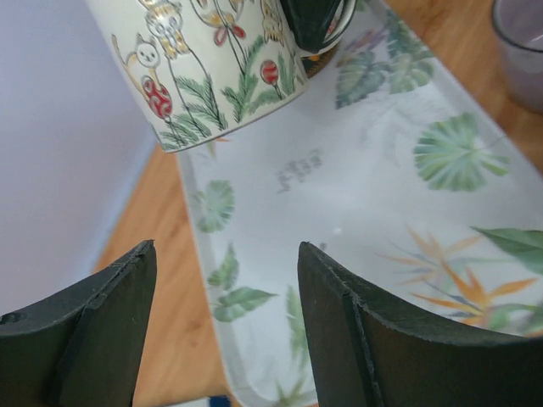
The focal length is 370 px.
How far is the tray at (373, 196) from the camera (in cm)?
35.4
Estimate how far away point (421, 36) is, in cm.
36.3
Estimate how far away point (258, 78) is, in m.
0.184
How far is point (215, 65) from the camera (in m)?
0.178
